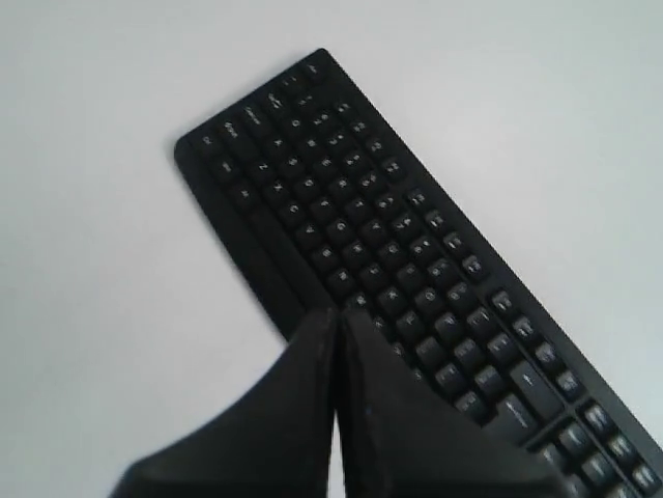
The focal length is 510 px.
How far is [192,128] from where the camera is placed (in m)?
0.38

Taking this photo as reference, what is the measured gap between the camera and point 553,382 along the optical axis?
0.31 m

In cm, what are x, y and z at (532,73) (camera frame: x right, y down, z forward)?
(15.6, -12.0, 39.8)

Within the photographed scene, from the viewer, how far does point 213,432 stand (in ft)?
0.21

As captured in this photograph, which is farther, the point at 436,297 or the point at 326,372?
the point at 436,297

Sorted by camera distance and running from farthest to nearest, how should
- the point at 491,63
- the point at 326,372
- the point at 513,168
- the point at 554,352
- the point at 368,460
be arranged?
the point at 491,63, the point at 513,168, the point at 554,352, the point at 326,372, the point at 368,460

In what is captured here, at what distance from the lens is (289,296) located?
333 millimetres

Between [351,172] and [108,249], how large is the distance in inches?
6.99

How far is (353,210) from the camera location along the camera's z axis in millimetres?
343

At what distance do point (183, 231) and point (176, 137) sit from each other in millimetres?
74

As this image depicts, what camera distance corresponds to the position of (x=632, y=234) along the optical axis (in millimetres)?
358

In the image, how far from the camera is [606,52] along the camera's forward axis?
0.40m

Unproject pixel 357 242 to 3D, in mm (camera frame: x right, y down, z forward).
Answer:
(18, 9, 337)

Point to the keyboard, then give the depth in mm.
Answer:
[394, 249], 335 mm

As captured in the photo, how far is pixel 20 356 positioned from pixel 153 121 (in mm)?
185

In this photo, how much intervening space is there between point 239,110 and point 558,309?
0.26m

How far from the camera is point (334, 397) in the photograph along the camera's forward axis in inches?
3.92

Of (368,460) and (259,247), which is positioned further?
(259,247)
